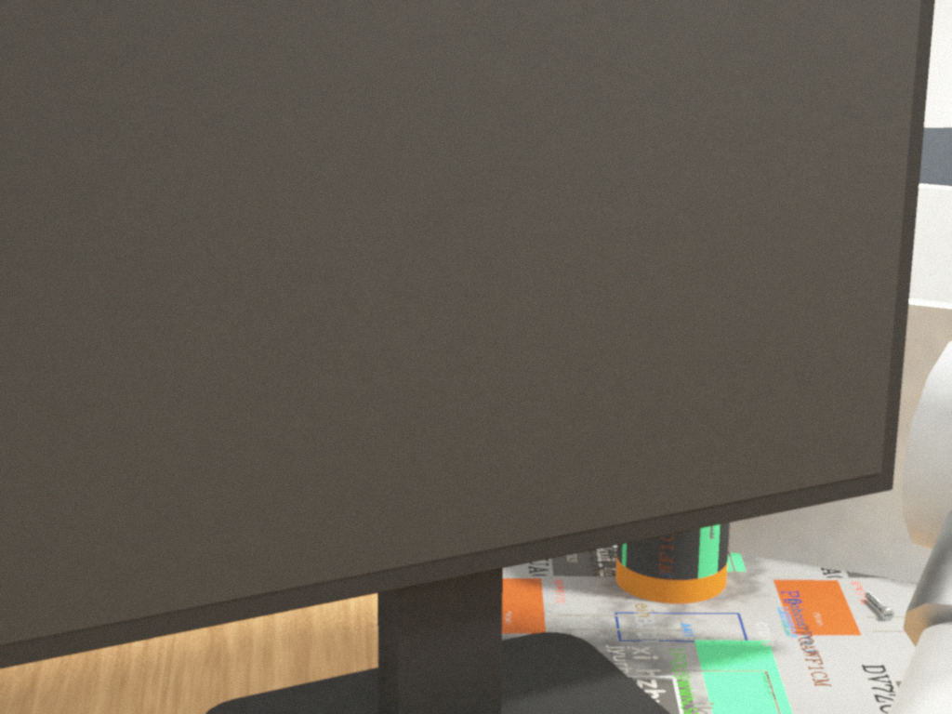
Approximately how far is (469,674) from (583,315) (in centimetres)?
18.6

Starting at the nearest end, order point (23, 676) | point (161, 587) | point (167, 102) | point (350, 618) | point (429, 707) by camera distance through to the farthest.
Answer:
point (167, 102), point (161, 587), point (429, 707), point (23, 676), point (350, 618)

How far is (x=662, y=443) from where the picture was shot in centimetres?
89.3

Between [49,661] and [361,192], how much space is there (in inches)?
14.20

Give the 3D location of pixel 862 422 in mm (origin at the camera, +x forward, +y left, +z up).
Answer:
(945, -198, -34)

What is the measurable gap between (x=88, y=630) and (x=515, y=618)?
316 millimetres

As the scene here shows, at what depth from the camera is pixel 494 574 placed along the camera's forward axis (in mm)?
885

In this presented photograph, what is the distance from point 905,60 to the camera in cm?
88.9

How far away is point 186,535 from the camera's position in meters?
0.80

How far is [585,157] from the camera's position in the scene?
0.83 m

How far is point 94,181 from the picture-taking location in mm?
732

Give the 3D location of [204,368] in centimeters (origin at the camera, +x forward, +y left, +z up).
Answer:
(77.6, 11.4, -0.5)

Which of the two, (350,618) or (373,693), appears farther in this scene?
(350,618)

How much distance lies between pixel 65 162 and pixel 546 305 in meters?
0.23

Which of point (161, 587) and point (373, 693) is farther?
point (373, 693)

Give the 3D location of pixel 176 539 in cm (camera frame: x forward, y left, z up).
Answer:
(79.4, 12.9, -7.9)

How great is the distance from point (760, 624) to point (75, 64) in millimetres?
522

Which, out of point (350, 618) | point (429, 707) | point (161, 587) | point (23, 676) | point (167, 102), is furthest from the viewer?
point (350, 618)

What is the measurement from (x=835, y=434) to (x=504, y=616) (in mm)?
224

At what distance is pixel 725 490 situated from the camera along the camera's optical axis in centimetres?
91.9

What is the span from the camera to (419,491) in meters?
0.84

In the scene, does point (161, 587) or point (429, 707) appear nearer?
point (161, 587)

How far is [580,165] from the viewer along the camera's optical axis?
82.7 centimetres
